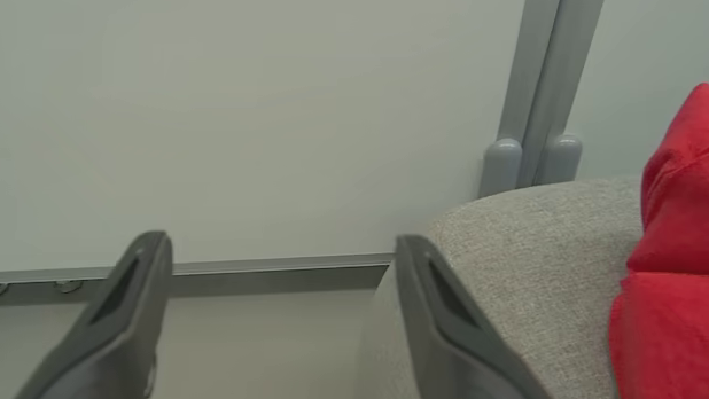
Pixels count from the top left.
From this vantage point, how far off is the seat at 537,284?
Options: 0.171m | 0.096m | 0.305m | 0.054m
0.305m
From this vantage point, how far off is pixel 506,261?
Options: 0.195m | 0.324m | 0.538m | 0.892m
0.324m
From this vantage point, how far off is pixel 641,308?
Options: 0.084m | 0.231m | 0.051m | 0.140m
0.231m
From this vantage point, how far off is pixel 31,224?
Options: 0.299m | 0.619m
0.619m
From this vantage point, how far off is pixel 277,139?
Options: 1.136m | 0.174m | 0.325m | 0.608m
0.608m
From this vantage point, how far off is pixel 551,247?
Options: 0.326m | 0.230m
0.326m
How far does pixel 115,182 lie from the point of view of this shot?
Options: 0.605m | 0.331m
0.605m
